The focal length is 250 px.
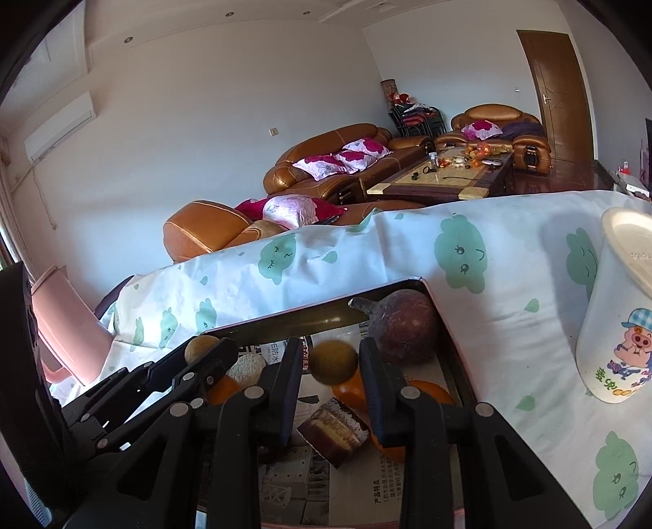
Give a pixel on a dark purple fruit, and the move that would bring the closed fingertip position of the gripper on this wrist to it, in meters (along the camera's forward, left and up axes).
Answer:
(401,332), offset (0.011, -0.042, 0.006)

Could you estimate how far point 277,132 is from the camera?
2.45 m

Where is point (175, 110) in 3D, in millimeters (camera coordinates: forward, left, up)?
(1658, 1484, 1648)

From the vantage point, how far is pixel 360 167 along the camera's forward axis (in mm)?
2306

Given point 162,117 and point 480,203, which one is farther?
point 162,117

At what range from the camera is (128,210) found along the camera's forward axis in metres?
1.65

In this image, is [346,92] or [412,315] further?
[346,92]

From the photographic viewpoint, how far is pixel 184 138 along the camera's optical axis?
1.82 metres

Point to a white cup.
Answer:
(619, 309)

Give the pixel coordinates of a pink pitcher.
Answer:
(69, 325)

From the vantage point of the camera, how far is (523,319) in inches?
5.88

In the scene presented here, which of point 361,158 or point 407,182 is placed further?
point 361,158

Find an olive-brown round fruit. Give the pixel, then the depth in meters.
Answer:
(334, 364), 0.111 meters

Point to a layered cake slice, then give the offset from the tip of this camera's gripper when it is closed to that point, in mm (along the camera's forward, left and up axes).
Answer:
[334,431], offset (-18, -2, -41)

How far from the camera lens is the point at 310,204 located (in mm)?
1368

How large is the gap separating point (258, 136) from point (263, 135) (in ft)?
0.21

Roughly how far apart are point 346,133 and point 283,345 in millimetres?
3219

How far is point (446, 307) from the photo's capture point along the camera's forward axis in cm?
18.1

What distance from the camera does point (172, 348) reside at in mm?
278

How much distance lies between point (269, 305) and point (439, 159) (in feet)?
6.14

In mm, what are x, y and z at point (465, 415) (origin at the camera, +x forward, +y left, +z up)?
(66, -46, -45)

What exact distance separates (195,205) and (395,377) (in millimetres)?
1462
